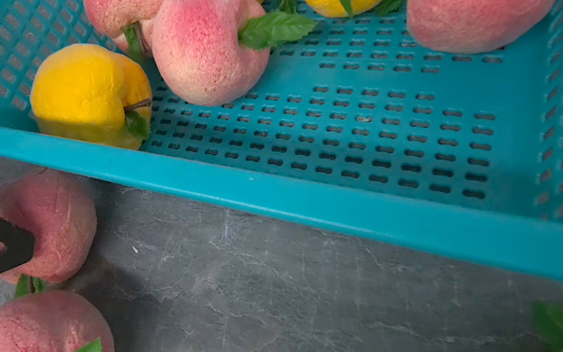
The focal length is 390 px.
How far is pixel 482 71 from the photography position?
25.5cm

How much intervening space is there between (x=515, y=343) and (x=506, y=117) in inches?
4.31

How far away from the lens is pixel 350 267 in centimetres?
21.9

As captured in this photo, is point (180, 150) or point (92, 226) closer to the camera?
point (92, 226)

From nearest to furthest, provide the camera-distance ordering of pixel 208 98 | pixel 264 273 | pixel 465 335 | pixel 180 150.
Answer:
pixel 465 335, pixel 264 273, pixel 208 98, pixel 180 150

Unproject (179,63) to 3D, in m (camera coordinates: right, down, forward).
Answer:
(-0.062, -0.063, 0.229)

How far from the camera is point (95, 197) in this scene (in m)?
0.268

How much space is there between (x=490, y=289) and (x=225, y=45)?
0.588 ft

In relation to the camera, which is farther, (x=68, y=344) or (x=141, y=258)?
(x=141, y=258)

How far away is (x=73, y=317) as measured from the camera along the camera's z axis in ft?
0.589

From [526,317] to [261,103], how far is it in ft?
0.593

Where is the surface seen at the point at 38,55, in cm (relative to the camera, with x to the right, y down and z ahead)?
(-17.4, -8.1, 25.5)

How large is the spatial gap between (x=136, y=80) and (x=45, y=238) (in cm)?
11.4

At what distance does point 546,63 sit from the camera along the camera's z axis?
23.8cm

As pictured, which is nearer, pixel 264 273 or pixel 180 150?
pixel 264 273

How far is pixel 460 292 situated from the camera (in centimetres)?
20.6

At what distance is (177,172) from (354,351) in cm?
12.8

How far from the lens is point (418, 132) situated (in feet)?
0.799

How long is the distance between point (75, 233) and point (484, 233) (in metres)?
0.201

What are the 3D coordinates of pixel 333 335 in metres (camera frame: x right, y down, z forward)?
(0.025, 0.077, 0.204)

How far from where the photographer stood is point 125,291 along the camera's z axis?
23.2 centimetres

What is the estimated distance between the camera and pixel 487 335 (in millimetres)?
196

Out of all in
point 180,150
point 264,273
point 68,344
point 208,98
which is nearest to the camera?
point 68,344
